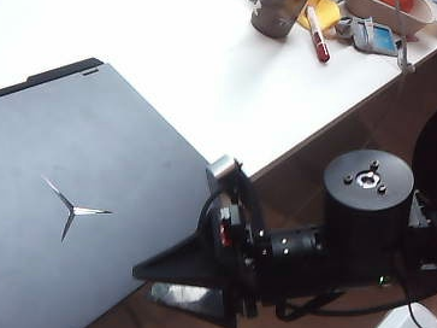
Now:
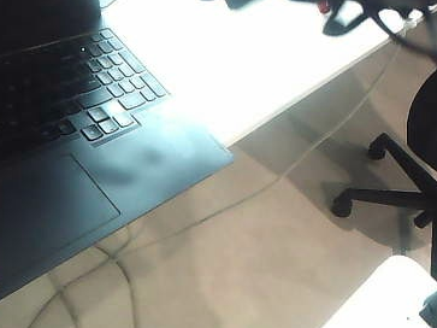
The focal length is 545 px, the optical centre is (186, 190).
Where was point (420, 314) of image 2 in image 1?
out of view
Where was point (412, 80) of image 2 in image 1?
[414, 120]
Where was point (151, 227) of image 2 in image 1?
hidden
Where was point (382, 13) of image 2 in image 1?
moved
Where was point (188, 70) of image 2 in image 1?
[194, 122]
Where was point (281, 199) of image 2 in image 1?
hidden
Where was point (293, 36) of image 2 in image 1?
[295, 86]
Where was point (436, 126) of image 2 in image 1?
out of view
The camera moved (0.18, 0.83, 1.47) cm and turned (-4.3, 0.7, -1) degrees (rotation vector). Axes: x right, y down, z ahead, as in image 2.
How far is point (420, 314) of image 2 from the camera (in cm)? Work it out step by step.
Match in image 1: out of view, so can't triangulate
Depth ≈ 58.3 cm
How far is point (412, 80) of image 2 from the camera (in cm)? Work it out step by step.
Match in image 1: (414, 120)
Lens distortion: small
Corrected for the turn = (414, 120) rotated by (4.3, -0.7, 1) degrees = (411, 82)
Shift in y = 82 - 80 = 2 px, too small to triangulate
Depth ≈ 247.7 cm
